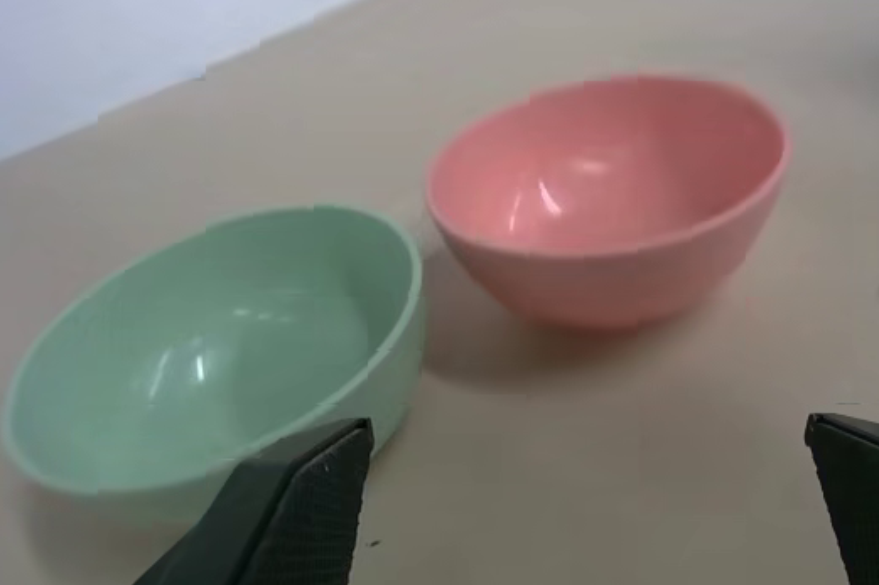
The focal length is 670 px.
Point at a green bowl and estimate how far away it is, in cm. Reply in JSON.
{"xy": [218, 343], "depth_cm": 26.0}
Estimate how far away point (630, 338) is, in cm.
24.2
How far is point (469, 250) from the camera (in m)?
0.212
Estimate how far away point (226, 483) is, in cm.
7.4
